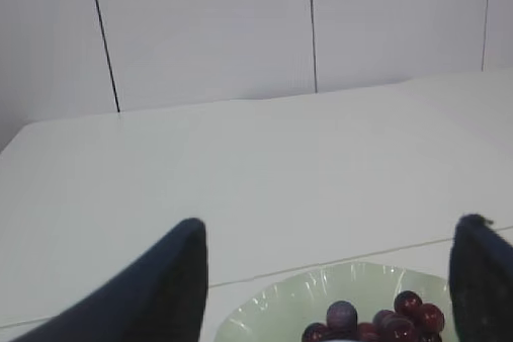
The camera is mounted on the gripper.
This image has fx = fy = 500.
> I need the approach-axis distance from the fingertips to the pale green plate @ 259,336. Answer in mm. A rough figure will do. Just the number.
182
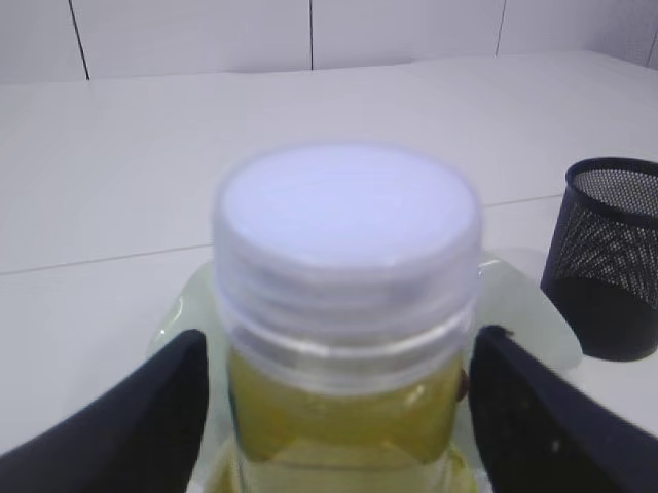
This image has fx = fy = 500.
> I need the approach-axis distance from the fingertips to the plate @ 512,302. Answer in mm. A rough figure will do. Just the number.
166
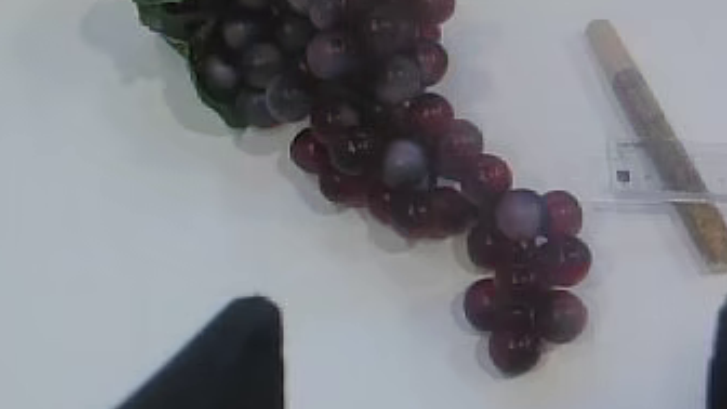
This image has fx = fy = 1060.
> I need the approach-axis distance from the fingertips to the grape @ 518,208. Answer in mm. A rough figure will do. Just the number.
235
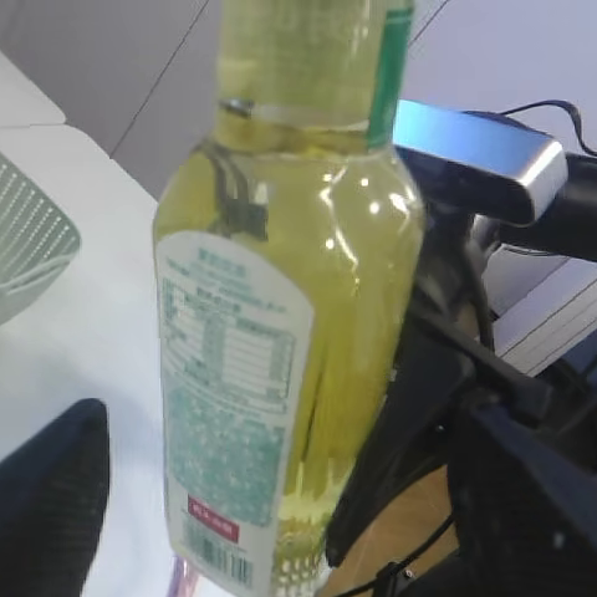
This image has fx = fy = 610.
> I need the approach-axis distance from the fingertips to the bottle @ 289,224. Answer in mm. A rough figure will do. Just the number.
36
